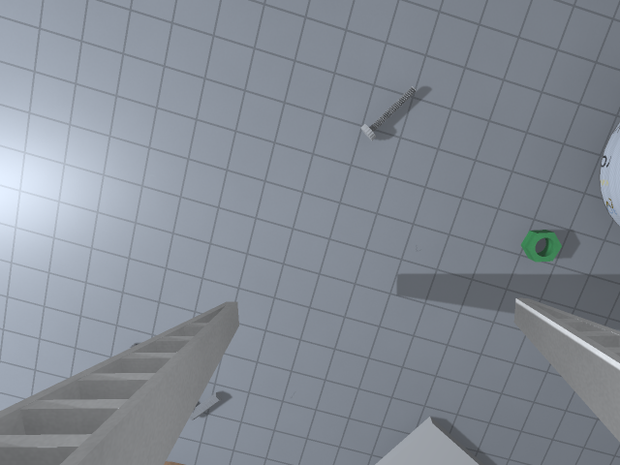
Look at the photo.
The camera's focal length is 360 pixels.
I want to know how far the nut at (548, 249) is from the bolt at (387, 113).
a. 9.3 cm
b. 5.8 cm
a.

What is the distance between the camera and the nut at (548, 249)?
a. 15.1 cm
b. 27.3 cm
c. 8.3 cm
d. 49.3 cm
a.

Tell me if the spot at (337, 390) is farther away than the spot at (567, 229).
a. No
b. Yes
b.

Judge whether the bolt at (387, 113) lies more than 40 cm away from the camera.
a. Yes
b. No
b.

